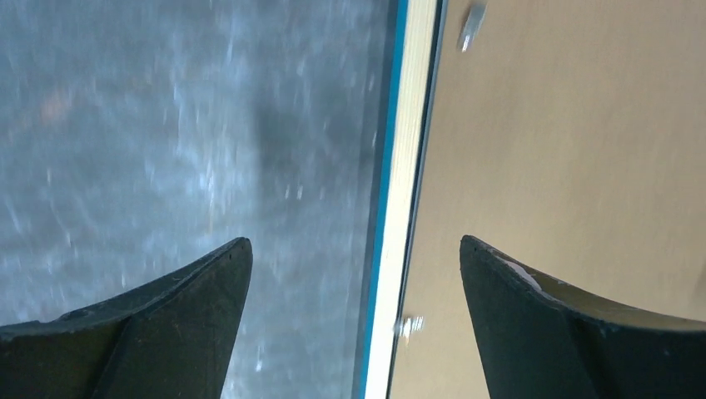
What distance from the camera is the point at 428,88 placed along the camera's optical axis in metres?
0.204

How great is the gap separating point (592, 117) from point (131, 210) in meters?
0.285

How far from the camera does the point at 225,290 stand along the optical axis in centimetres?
12.0

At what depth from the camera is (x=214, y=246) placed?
0.222 meters

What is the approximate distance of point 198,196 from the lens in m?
0.211

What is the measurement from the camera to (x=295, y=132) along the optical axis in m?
0.208

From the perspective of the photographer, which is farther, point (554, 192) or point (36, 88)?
point (554, 192)

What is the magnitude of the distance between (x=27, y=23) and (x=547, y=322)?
24.9 cm

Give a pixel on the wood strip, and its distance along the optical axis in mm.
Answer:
(410, 166), 213 mm

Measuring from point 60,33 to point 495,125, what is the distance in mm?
238

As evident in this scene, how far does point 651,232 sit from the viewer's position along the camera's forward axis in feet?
0.847

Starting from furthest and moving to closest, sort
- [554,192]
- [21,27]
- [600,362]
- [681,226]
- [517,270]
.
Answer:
[681,226] > [554,192] > [21,27] > [517,270] > [600,362]

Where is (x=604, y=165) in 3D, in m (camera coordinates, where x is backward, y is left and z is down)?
(-0.236, -0.162, -0.024)

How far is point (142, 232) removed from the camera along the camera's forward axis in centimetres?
21.2

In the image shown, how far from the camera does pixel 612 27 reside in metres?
0.209

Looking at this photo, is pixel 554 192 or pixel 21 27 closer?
pixel 21 27

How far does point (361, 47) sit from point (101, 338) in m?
0.182

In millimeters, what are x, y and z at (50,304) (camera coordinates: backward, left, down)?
(-217, 188, 63)
